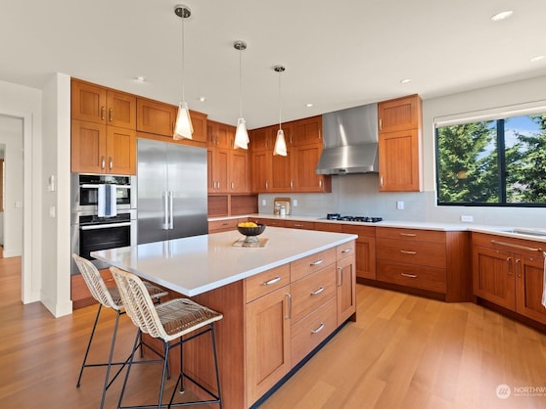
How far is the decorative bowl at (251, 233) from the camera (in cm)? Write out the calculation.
Endpoints: (236, 228), (265, 228)
Physical size ≈ 22.7 cm
Size in pixels = 265 - 236 = 29 px
Focal length ≈ 280 px
Distance from the camera = focal length × physical size / size in pixels = 280 × 22.7 / 29 = 219.2 cm
